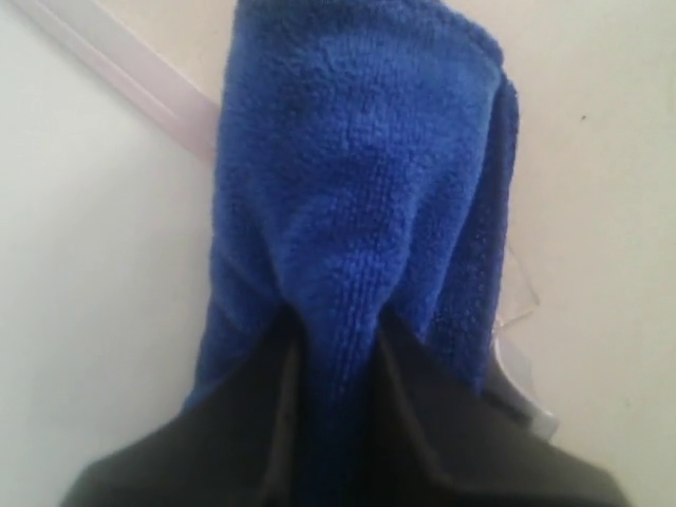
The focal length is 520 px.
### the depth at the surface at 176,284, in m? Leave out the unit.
0.131

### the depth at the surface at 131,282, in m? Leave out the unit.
0.128

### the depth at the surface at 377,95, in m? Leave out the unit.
0.107

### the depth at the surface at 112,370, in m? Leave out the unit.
0.126

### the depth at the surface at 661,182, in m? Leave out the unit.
0.162

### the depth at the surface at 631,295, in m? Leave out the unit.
0.157

